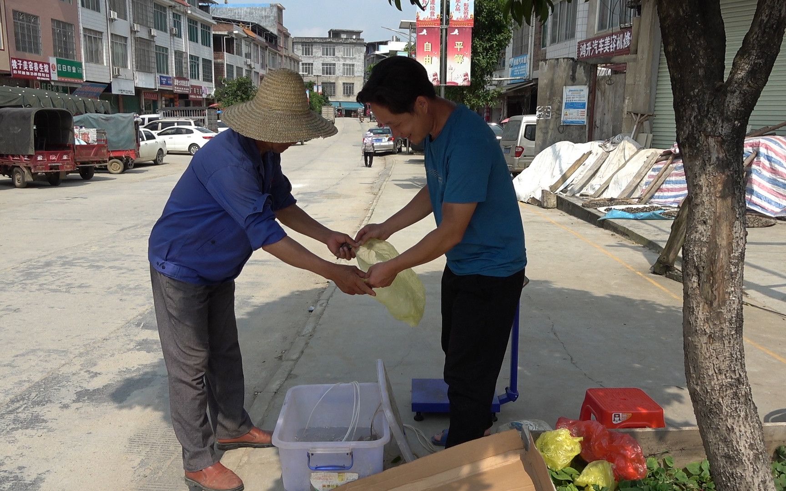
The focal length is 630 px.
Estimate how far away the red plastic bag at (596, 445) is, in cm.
264.6
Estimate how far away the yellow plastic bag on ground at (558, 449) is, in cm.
263.3
